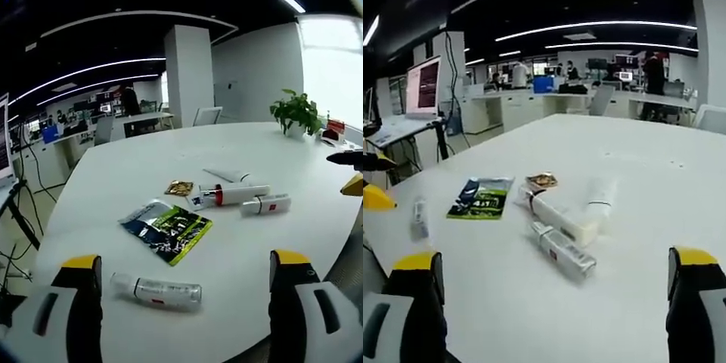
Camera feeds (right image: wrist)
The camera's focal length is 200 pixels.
Depth to the red-banded tube near (x=556, y=215), please. In m, please. Leave out the unit.
0.30
Report the depth value at the white tube near (x=600, y=194). In m, please. Leave out the unit.
0.36
What is the direct line distance between the red-banded tube near (x=556, y=215) and the white tube near (x=600, y=194) in m? Leave out the unit.
0.10
Which object has the greater depth, the spot at pixel (x=506, y=67) or the small bottle near (x=562, y=250)?
spot at pixel (x=506, y=67)
the depth at the spot at pixel (x=679, y=265) in m? Leave out the unit.
0.08
Could you estimate how far the spot at pixel (x=627, y=17) is from the camera in m? Leave out the unit.
3.28
What distance separates the spot at pixel (x=497, y=188) from the small bottle near (x=562, y=250) in m? Leave out the unit.
0.25
Which has the larger depth value, the spot at pixel (x=630, y=114) or the spot at pixel (x=468, y=94)?
spot at pixel (x=468, y=94)
